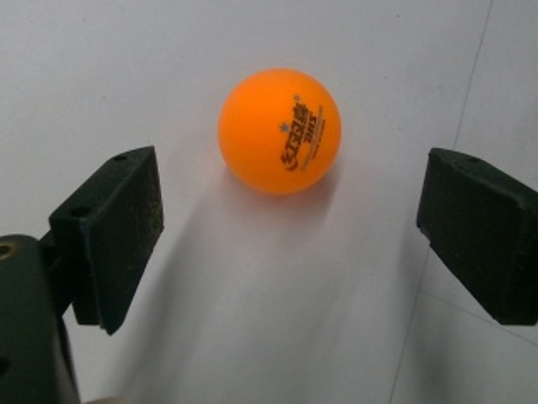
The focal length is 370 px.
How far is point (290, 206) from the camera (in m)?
0.132
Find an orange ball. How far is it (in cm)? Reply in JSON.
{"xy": [278, 130], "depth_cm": 10.1}
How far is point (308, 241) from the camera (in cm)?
12.6
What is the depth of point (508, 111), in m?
0.165
